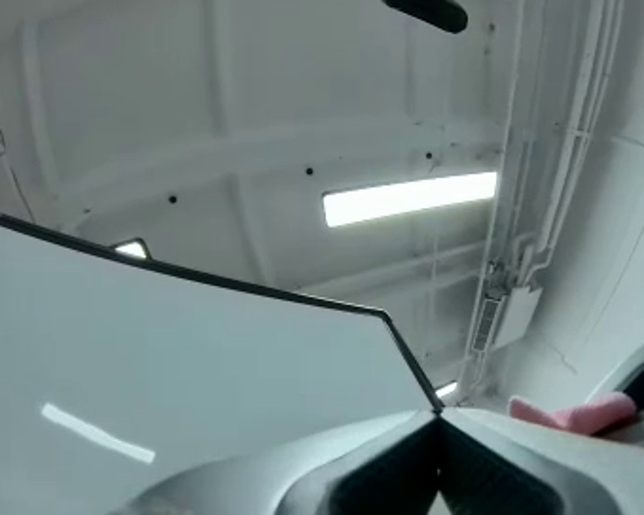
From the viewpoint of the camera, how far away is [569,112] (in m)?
1.551

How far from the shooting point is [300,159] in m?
2.253

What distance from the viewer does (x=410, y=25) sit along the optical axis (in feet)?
6.052

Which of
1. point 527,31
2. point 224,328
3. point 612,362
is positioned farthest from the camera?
point 612,362

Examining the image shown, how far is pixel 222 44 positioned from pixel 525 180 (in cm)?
273.8

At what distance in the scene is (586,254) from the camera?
6.567ft

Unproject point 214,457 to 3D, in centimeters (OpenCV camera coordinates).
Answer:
(-9.0, 14.6, 20.0)

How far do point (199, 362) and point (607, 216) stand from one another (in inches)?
118.08

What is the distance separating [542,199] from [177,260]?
3.259 metres

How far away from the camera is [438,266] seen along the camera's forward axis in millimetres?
2777

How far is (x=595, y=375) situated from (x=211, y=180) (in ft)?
13.620

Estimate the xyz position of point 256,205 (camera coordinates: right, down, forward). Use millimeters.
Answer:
(-523, -406, 2370)

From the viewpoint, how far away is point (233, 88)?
6.407 ft

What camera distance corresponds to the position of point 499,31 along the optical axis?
6.137 feet

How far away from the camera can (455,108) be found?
2.212 meters

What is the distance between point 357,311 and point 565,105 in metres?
2.709

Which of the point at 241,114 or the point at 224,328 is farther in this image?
the point at 241,114

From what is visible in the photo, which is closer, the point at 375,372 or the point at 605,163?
the point at 375,372

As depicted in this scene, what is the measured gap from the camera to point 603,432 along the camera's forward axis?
8.6 cm

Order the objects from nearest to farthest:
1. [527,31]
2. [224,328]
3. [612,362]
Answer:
[224,328], [527,31], [612,362]

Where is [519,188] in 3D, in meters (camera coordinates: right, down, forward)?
(1.774, -0.679, 2.179)

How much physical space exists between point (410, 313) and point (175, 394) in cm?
299.5

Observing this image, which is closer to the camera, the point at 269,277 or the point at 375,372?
the point at 375,372
